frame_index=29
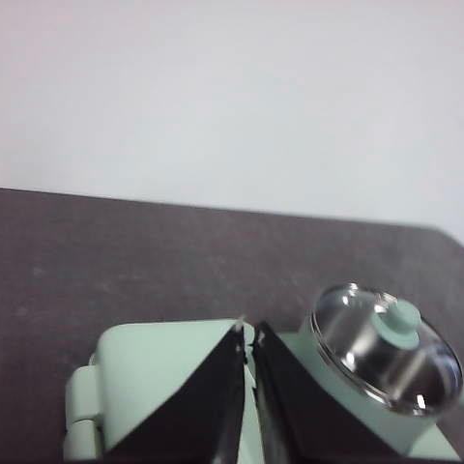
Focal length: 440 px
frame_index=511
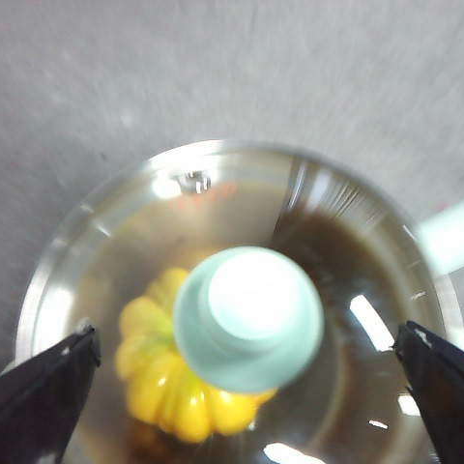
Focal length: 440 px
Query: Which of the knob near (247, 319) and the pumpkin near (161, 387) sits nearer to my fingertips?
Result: the knob
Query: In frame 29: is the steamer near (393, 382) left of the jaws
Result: nope
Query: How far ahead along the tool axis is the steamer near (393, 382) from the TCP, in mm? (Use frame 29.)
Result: approx. 227 mm
